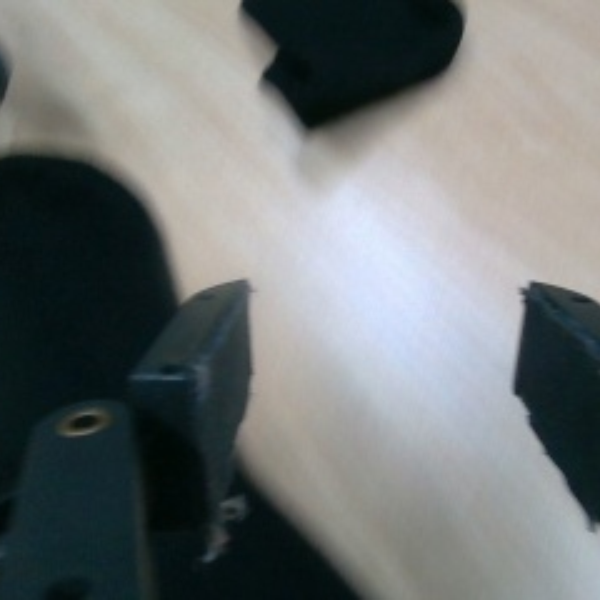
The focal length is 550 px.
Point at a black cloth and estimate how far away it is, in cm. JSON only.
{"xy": [361, 46], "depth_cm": 25.5}
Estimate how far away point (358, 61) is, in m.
0.246
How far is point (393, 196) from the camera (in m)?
0.235
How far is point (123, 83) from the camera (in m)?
0.269
